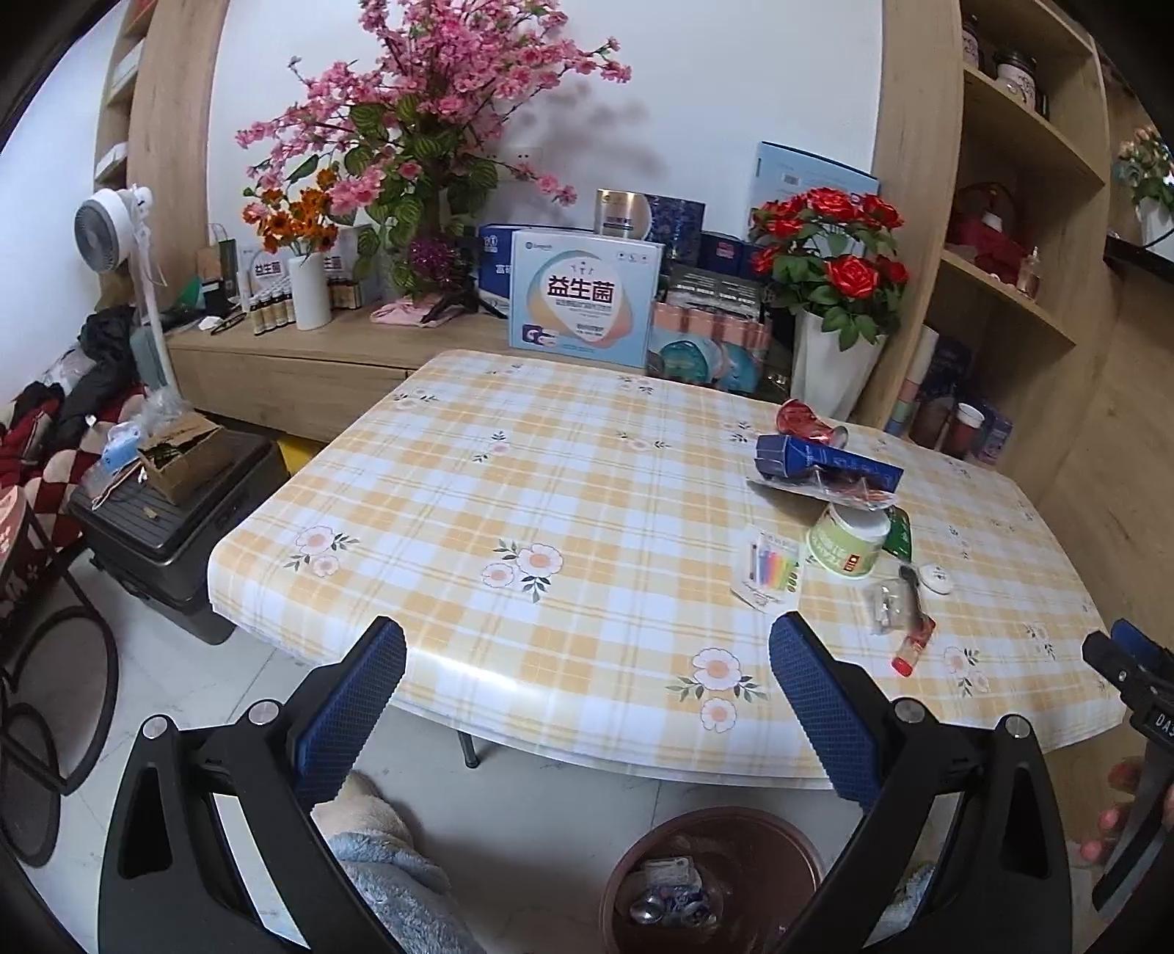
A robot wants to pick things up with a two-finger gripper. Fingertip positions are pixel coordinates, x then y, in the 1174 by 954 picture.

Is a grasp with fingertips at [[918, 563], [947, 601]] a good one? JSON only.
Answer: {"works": true}

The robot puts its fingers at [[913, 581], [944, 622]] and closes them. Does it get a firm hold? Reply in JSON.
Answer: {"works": false, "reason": "misses"}

